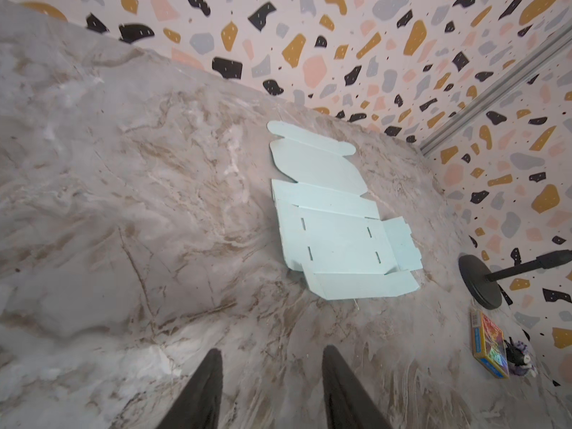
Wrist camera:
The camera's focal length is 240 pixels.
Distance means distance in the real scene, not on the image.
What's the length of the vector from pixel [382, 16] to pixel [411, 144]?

388 millimetres

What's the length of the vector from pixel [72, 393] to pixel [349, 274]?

323 millimetres

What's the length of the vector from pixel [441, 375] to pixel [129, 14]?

677 millimetres

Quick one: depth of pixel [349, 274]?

363 millimetres

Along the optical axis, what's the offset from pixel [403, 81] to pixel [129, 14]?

-244 millimetres

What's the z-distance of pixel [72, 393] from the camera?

161 millimetres

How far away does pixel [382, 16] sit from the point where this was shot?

464 millimetres

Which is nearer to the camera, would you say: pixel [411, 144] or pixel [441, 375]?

pixel [441, 375]

